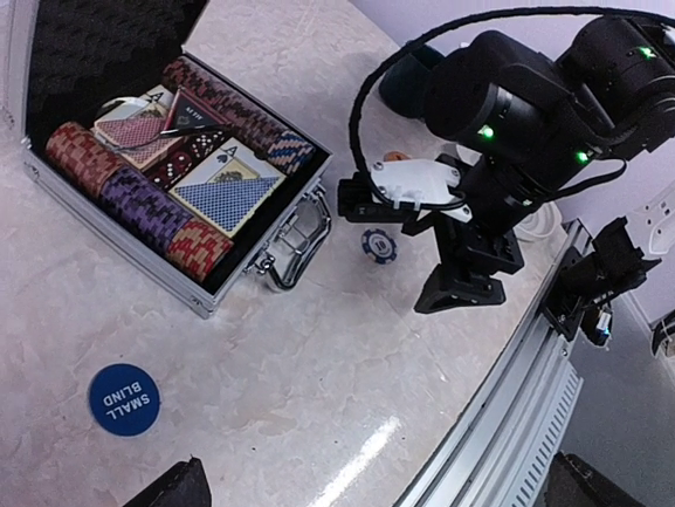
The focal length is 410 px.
Measured from the gripper's fingertips, the closer of the case @ column 77, row 53 and the blue button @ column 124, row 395 is the blue button.
Pushing the blue chip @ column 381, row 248 to the blue button moves it, in depth from the camera, closer
The blue chip, when compared with the case @ column 77, row 53 in the photo, sits on the right.
The answer for where the blue chip is vertically in the image relative to the case @ column 77, row 53 is down.
